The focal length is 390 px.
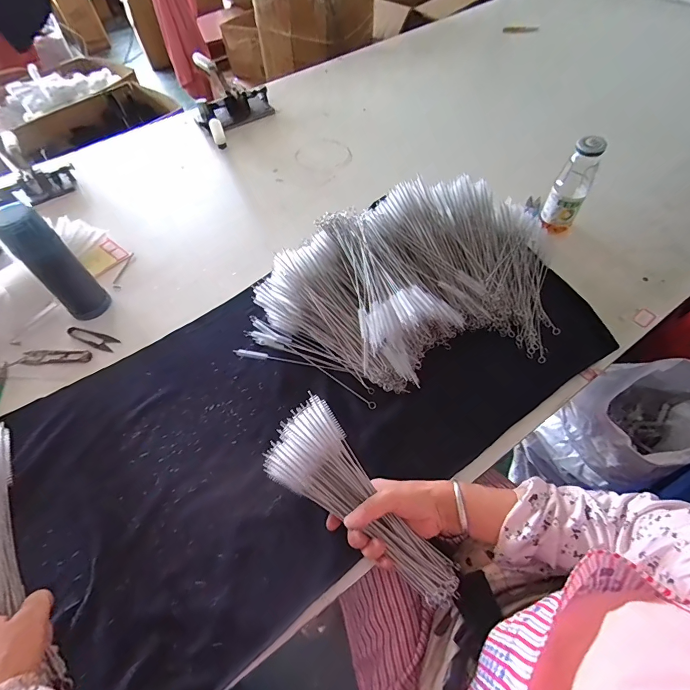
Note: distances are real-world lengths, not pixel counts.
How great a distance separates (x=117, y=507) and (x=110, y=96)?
5.626ft

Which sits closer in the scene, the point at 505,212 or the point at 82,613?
the point at 82,613

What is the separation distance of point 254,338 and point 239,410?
126 mm

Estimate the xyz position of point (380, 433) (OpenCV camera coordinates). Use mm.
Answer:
(51, 125, 550)

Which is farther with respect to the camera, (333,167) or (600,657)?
(333,167)

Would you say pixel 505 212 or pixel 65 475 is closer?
pixel 65 475

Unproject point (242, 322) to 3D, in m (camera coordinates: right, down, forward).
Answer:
(-0.168, -0.036, 0.639)

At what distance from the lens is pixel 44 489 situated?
51.3cm

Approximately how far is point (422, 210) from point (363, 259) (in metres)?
0.164

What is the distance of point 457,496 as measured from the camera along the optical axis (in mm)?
429

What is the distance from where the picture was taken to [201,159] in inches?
38.70

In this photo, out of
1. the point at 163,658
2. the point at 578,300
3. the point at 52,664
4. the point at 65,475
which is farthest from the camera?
the point at 578,300

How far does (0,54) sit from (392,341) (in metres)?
2.579

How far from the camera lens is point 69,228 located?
77.4cm

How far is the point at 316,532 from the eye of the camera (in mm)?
464

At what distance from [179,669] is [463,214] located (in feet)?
2.409

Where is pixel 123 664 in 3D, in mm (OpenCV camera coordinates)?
(-234, 338, 410)

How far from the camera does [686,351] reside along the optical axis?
1156mm

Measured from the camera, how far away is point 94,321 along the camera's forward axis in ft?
2.237

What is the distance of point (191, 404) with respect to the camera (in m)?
0.578

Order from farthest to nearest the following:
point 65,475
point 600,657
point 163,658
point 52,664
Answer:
point 65,475, point 163,658, point 52,664, point 600,657

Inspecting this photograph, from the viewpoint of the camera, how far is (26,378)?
24.17 inches

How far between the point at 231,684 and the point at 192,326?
461 millimetres
